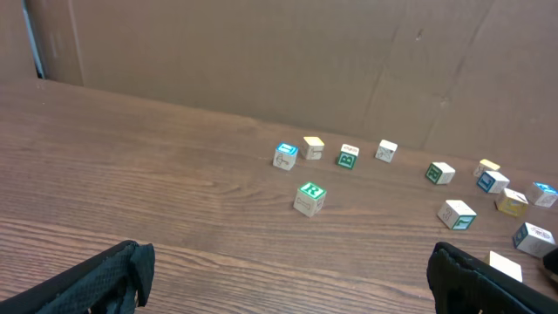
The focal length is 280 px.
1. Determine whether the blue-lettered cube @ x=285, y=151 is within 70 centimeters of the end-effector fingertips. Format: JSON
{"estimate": true}
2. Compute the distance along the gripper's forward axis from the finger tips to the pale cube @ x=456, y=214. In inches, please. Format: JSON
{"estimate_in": 9.7}
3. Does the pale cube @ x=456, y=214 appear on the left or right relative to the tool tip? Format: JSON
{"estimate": "right"}
